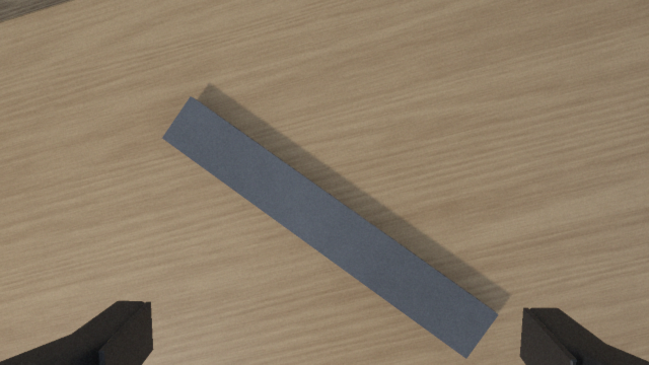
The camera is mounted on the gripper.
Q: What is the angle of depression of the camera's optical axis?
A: 84°.
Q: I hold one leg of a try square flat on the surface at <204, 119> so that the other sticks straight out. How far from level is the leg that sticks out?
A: 90°.
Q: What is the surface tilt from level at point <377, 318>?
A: 0°.
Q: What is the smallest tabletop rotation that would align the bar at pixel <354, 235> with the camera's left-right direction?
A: 35°.
